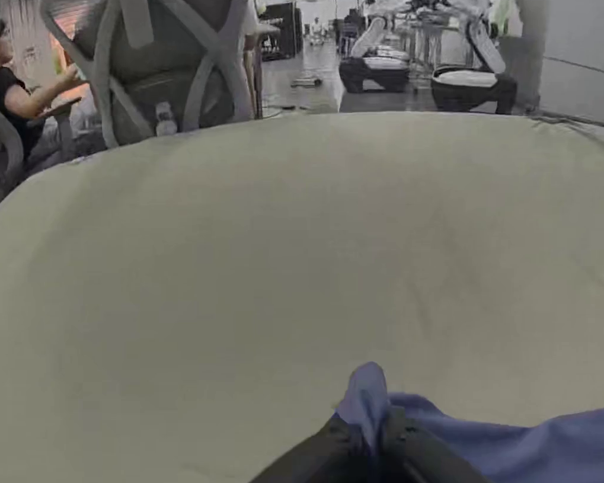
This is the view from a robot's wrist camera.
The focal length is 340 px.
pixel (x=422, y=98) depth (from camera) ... 114.3 inches
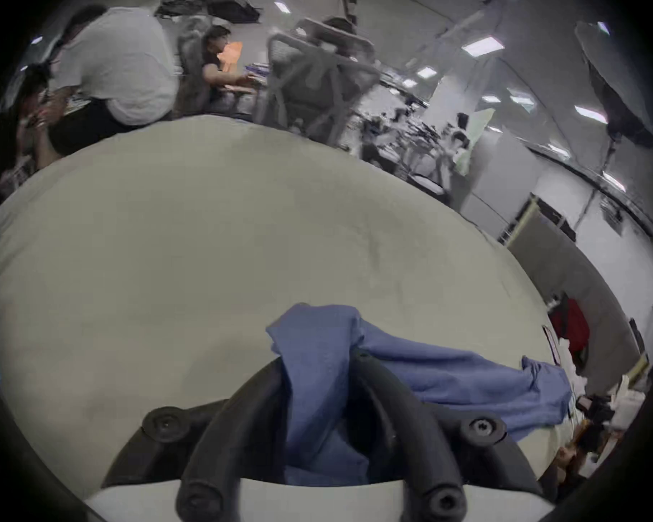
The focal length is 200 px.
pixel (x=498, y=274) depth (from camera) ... 21.4 inches
